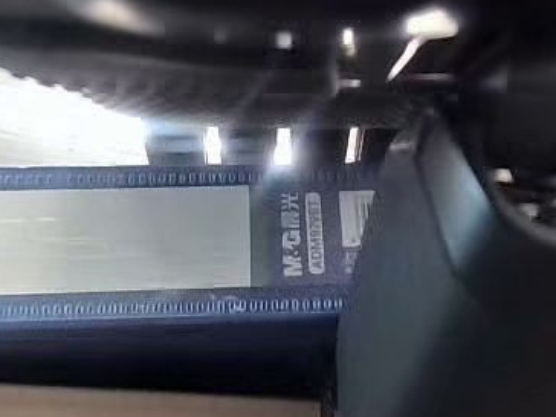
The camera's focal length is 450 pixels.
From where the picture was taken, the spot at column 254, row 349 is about 10 centimetres away.
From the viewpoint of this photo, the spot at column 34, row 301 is 8 centimetres away.
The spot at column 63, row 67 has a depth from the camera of 5 centimetres.
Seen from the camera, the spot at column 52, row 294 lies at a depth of 9 centimetres.
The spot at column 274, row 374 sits 10 centimetres from the camera.
